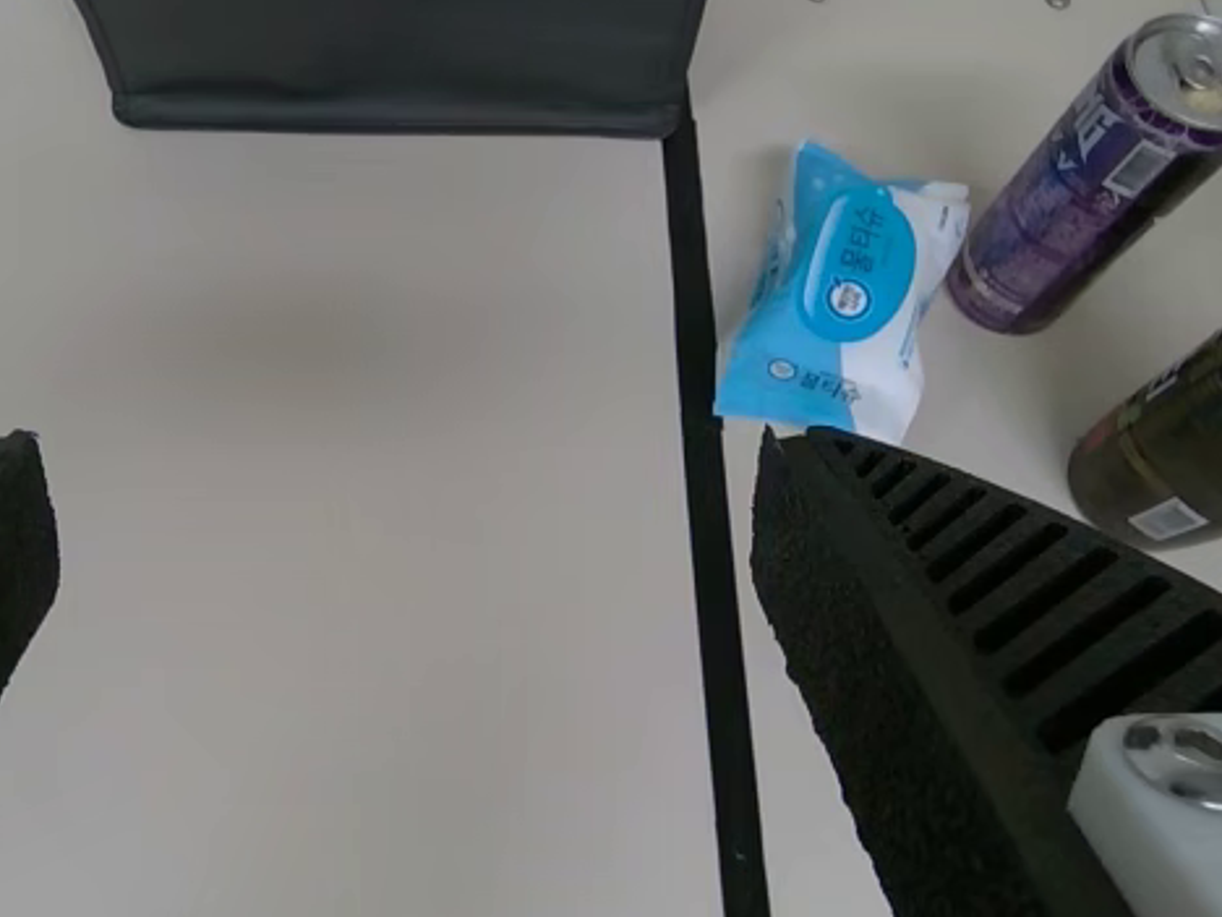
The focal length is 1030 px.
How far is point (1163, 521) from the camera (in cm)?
42.2
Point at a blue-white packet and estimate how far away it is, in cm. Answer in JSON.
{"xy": [855, 291], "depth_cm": 44.2}
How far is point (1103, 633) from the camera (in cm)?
7.8
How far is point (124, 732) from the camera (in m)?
0.414
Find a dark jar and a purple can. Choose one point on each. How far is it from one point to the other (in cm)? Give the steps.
Dark jar: at (1218, 419), depth ≈ 37.5 cm
Purple can: at (1100, 178), depth ≈ 39.8 cm
Offset across the image ≈ 9.8 cm
Depth offset = 39.8 - 37.5 = 2.3 cm
Distance = √(offset across the image² + depth offset²) = √(9.8² + 2.3²) = 10.1 cm
